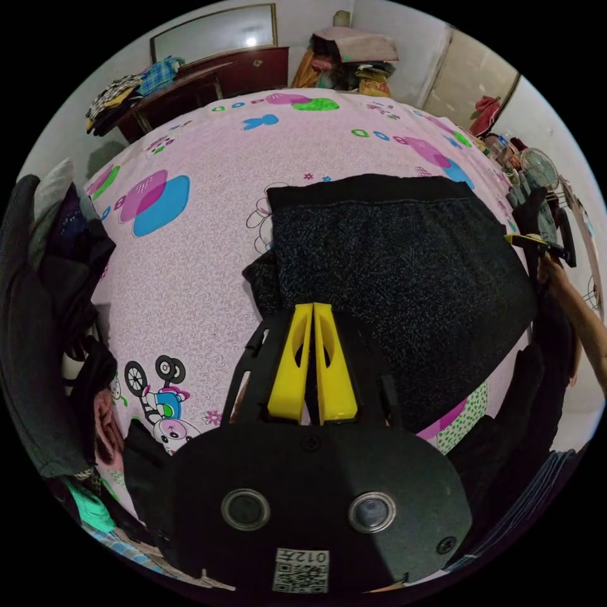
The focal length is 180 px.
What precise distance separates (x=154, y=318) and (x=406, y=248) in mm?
358

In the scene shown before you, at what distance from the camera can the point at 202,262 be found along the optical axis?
21.5cm

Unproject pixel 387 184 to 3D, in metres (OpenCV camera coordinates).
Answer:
(0.134, -0.204, 0.234)

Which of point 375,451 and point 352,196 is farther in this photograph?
point 352,196

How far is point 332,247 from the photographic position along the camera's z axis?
0.641 ft

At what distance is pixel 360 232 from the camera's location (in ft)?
0.66

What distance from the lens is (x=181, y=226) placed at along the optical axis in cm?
22.3

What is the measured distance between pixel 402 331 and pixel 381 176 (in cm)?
25.9

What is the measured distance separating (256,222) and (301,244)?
3.52 inches

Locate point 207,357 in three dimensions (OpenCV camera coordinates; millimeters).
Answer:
(-123, 61, 196)

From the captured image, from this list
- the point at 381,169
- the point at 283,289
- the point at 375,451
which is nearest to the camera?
the point at 375,451

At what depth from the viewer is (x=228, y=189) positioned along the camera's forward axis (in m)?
0.24

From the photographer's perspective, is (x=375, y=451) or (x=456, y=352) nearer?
(x=375, y=451)

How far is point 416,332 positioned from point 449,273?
0.11 m

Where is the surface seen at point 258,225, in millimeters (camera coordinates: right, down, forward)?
(-67, -116, 228)

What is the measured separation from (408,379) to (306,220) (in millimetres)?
224

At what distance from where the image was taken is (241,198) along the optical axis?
9.23 inches

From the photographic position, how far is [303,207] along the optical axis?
20.3 centimetres

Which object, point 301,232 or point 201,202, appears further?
point 201,202

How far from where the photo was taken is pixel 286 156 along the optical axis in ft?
0.84

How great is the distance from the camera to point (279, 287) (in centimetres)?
18.2

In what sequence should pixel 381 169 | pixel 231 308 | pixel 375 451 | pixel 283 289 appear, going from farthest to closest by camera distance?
pixel 381 169 → pixel 231 308 → pixel 283 289 → pixel 375 451

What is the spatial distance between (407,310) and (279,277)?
0.484ft
